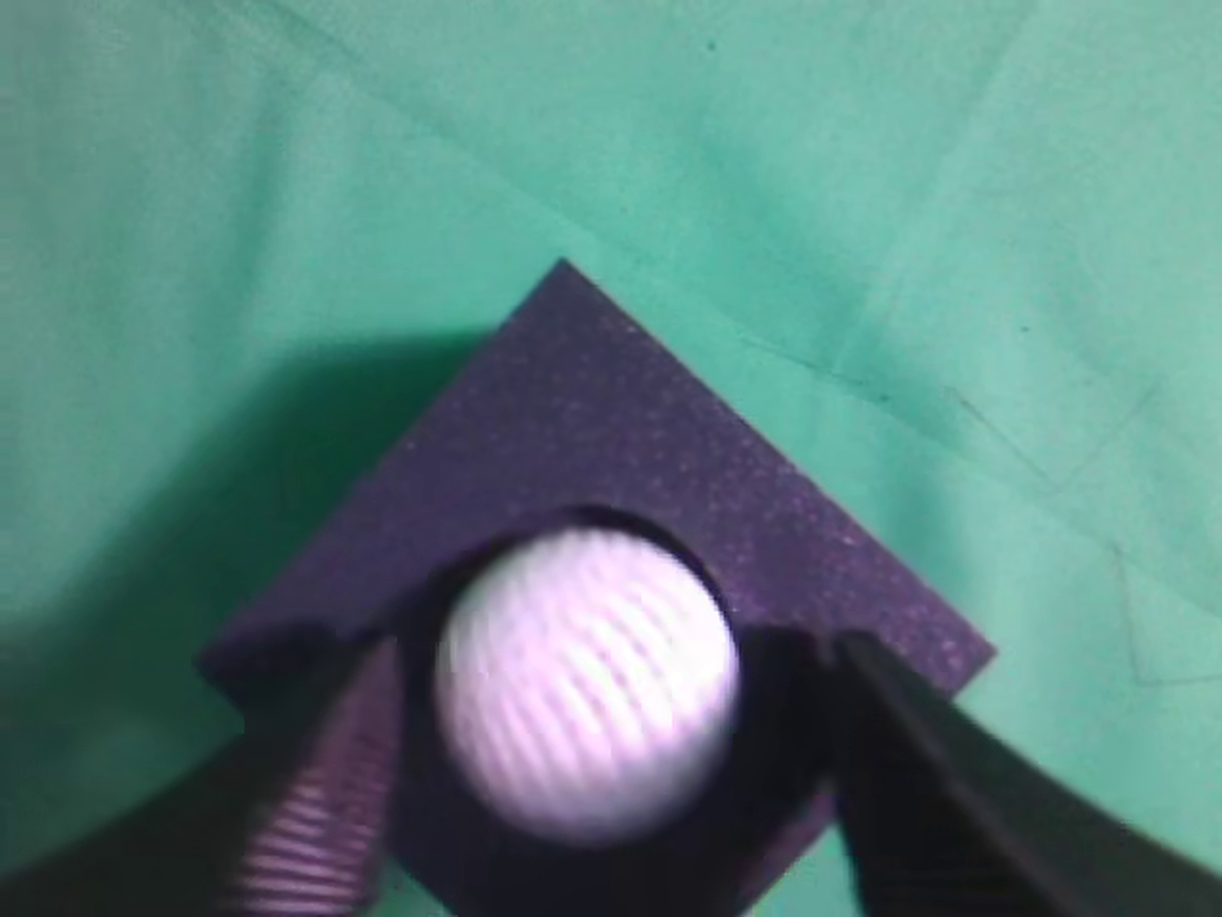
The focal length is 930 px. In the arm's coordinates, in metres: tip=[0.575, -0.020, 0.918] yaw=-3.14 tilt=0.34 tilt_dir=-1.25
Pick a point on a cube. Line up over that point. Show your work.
Cube: at (669, 461)
Where the gripper would land: (606, 620)
Offset right in the image ≈ 0.008 m
Offset up in the image ≈ 0.020 m
Image right, in the arm's axes = (cos(yaw), sin(yaw)) = (cos(-3.14), sin(-3.14)) = (-1.000, -0.002)
Image up, in the arm's axes = (-sin(yaw), cos(yaw)) = (0.002, -1.000)
Move = offset right * image right + offset up * image up = 0.008 * (-1.000, -0.002) + 0.020 * (0.002, -1.000) = (-0.008, -0.020) m
Goal = tip + move = (0.575, -0.020) + (-0.008, -0.020) = (0.567, -0.040) m
Length of the move = sqrt((-0.008)^2 + (-0.020)^2) = 0.022 m
Lined up to begin with (within 0.02 m)? 0.022 >= 0.02, so no
